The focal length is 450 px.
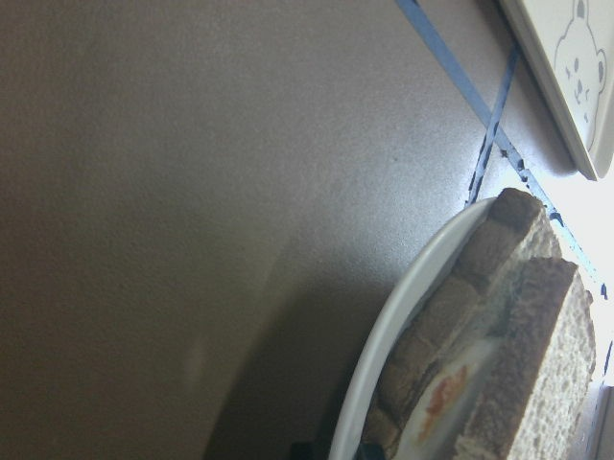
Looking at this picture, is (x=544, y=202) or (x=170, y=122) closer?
(x=170, y=122)

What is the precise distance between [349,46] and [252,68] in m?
0.044

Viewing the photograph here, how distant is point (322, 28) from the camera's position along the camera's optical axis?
14.7 cm

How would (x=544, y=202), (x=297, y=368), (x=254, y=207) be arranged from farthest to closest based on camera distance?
(x=544, y=202), (x=297, y=368), (x=254, y=207)

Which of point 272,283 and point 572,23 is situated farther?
point 572,23

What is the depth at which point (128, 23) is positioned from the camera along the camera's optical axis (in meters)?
0.105

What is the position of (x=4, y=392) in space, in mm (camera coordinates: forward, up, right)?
(96, -35, -66)

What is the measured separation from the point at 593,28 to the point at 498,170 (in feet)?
0.604

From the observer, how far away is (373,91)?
169mm

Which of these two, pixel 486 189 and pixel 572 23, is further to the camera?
pixel 572 23

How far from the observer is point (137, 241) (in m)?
0.113

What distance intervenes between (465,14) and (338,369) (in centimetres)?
17.1

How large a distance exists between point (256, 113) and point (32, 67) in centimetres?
5.8

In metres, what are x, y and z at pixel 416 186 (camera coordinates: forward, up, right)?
(0.195, 0.020, 0.048)

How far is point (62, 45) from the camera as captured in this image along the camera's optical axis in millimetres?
97

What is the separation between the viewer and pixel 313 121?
0.489 feet

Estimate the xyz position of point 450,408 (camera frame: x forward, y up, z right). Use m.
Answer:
(0.148, -0.059, 0.048)

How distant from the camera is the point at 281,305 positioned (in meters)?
0.149

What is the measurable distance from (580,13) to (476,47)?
6.35 inches

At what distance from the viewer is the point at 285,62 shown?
13.8 centimetres

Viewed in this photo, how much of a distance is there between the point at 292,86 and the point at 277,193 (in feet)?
0.112

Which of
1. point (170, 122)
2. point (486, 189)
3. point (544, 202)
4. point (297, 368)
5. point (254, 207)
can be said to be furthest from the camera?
point (544, 202)

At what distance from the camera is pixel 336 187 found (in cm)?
16.0
